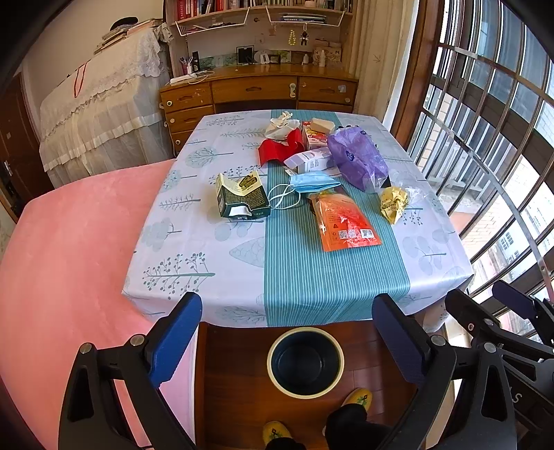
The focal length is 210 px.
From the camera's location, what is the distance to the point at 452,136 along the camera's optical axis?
60.3 cm

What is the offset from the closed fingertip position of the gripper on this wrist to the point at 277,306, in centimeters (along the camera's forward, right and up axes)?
(15.1, -1.1, -5.9)

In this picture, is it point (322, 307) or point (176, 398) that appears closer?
point (322, 307)

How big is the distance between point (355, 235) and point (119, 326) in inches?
21.09

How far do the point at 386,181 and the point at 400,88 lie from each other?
0.645 metres

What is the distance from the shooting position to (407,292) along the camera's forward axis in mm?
292

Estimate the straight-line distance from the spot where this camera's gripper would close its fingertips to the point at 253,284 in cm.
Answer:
16.9

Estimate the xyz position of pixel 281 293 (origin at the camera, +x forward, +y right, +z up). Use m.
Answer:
(0.285, -0.007, -0.076)

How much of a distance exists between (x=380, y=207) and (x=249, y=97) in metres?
1.053

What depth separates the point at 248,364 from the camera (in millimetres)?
766

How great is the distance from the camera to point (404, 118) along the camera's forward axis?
2.716 ft

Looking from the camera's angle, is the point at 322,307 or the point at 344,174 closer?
the point at 322,307

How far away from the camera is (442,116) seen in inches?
25.55

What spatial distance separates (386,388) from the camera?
0.694 metres

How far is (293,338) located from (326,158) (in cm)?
59.7

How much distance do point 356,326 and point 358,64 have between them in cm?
139.9

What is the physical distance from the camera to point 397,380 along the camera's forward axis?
70.9 centimetres

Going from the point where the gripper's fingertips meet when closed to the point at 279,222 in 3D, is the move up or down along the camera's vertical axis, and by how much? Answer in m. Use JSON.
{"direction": "up", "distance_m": 0.061}

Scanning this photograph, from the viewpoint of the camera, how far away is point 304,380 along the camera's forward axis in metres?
0.729

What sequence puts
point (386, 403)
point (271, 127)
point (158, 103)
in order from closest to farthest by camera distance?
point (271, 127)
point (386, 403)
point (158, 103)

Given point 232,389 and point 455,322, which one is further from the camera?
point 232,389

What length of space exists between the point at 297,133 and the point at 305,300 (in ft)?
1.239

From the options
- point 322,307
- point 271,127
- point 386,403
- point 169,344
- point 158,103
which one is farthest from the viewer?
point 158,103

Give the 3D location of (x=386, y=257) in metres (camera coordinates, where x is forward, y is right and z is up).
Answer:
(0.321, 0.165, -0.032)

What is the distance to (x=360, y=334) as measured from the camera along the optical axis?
0.858 m

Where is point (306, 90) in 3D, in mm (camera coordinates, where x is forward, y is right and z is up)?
(988, 113, 828)

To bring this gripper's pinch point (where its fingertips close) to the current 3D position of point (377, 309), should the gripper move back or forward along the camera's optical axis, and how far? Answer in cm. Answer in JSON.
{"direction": "back", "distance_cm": 3.0}
